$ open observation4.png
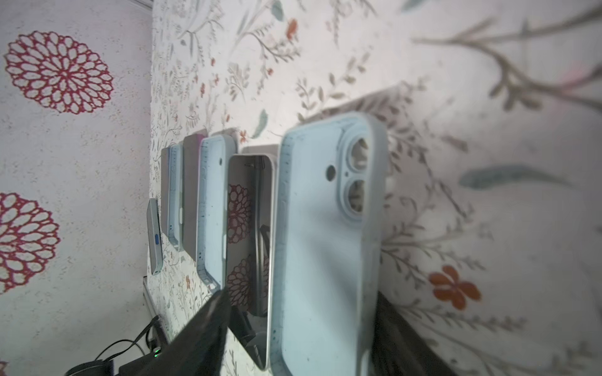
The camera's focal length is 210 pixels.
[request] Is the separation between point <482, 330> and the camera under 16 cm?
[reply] yes
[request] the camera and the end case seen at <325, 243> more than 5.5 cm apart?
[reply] yes
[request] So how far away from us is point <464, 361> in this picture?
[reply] 7.3 cm
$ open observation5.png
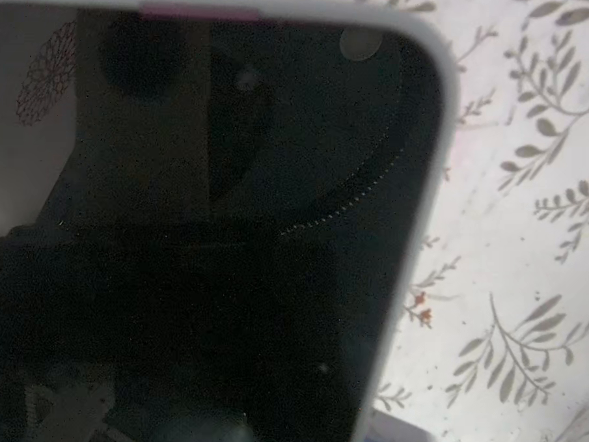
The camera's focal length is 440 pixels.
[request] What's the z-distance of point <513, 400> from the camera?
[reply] 18.5 cm
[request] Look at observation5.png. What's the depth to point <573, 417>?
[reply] 21.2 cm
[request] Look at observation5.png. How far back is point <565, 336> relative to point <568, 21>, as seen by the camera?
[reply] 5.6 cm
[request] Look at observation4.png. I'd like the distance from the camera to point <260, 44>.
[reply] 17.2 cm
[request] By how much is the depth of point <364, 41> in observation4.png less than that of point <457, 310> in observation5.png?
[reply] 4.5 cm
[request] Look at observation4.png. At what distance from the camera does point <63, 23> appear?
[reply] 49.0 cm
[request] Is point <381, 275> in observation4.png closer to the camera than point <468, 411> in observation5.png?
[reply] yes
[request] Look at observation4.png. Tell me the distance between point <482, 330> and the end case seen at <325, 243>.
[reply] 6.6 cm
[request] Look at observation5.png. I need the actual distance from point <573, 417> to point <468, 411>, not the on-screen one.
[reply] 6.3 cm
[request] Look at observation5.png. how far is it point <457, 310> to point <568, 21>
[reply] 7.2 cm
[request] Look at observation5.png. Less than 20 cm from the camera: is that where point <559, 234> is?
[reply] yes
